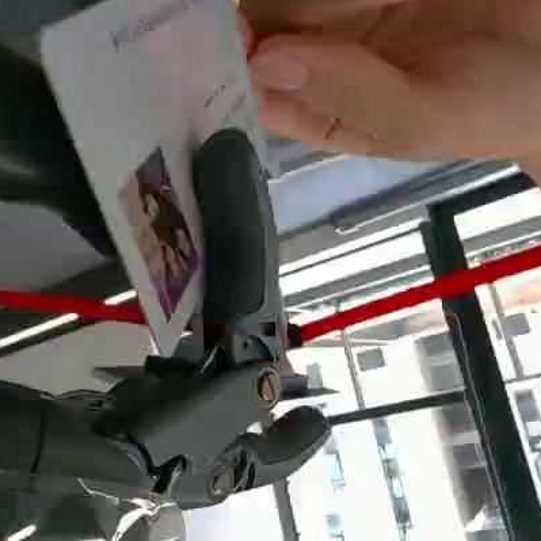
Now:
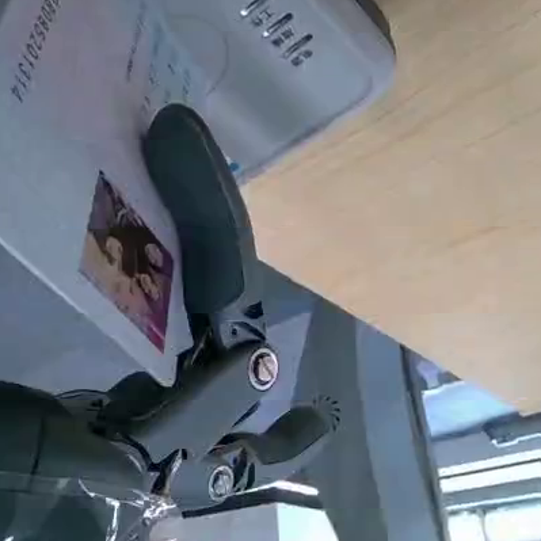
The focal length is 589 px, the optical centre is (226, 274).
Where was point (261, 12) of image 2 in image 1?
out of view
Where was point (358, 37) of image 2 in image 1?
out of view
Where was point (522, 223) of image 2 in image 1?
out of view
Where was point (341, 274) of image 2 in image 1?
out of view
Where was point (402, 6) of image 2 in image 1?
out of view
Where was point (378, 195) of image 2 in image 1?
out of view
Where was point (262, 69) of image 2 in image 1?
out of view
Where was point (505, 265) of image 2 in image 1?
out of view
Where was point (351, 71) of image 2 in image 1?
out of view
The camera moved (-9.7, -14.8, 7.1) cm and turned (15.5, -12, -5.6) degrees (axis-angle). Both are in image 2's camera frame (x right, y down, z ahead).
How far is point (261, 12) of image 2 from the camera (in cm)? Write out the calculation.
In image 1: out of view, so can't triangulate
Estimated depth: about 13.8 cm
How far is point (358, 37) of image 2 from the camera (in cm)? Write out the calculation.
In image 1: out of view, so can't triangulate
Estimated depth: about 14.6 cm
